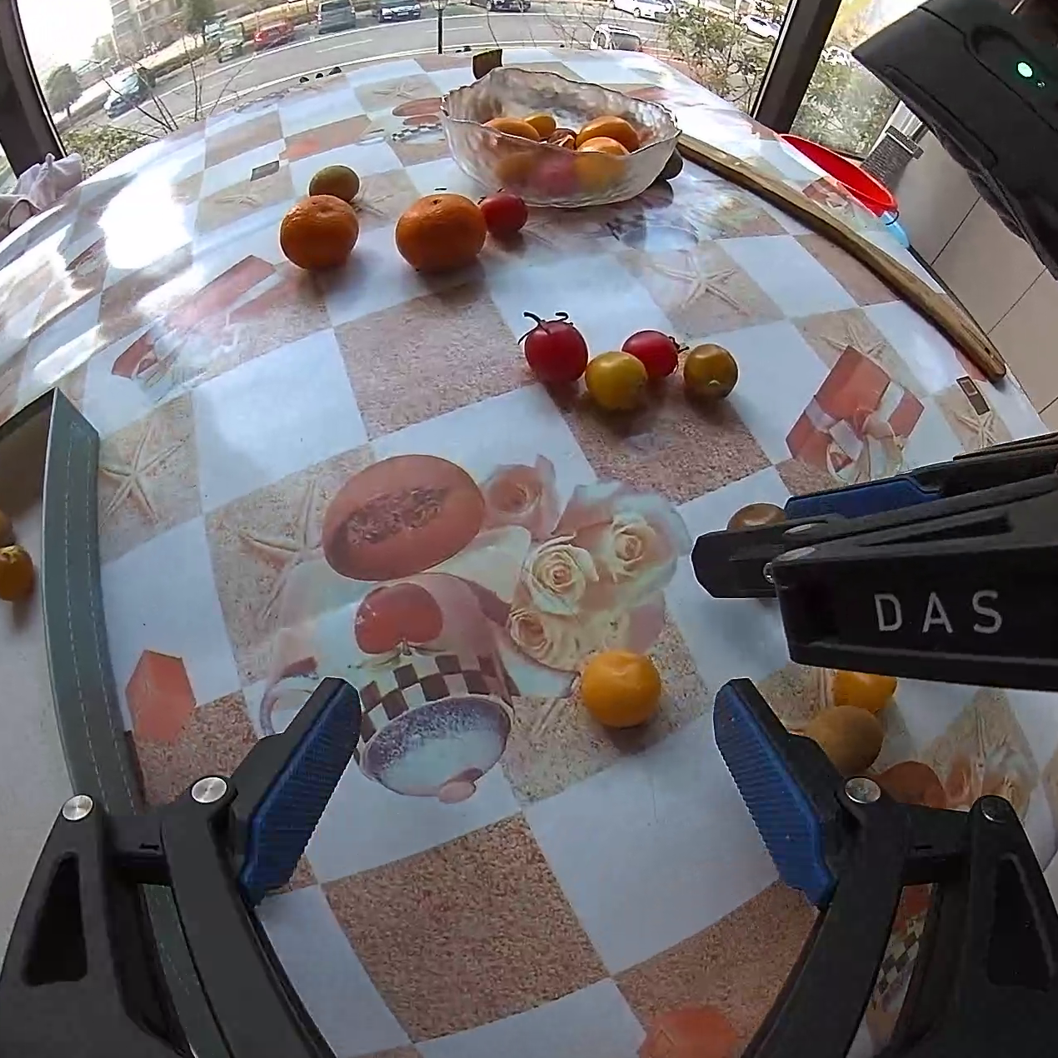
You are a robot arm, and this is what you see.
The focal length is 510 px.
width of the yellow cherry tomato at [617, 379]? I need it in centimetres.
~2.1 centimetres
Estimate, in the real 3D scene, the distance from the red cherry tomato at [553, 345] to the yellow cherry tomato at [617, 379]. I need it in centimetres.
~2.5 centimetres
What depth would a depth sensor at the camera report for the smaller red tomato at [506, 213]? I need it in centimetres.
~20.1 centimetres
